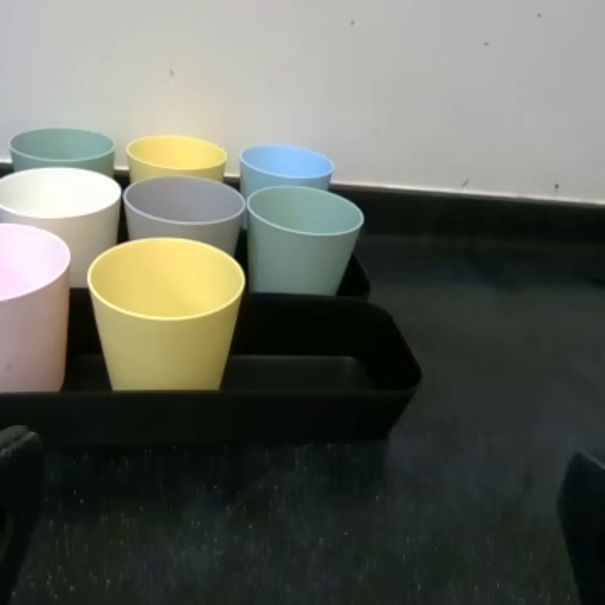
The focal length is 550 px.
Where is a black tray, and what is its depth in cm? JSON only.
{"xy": [291, 362], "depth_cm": 35.5}
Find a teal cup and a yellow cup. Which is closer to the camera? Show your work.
Teal cup: at (283, 251), depth ≈ 33.7 cm
Yellow cup: at (163, 279), depth ≈ 29.8 cm
Comparison: 29.8 < 33.7
Closer: yellow cup
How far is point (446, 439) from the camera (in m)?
0.32
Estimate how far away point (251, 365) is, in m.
0.35
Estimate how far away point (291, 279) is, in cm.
34.9
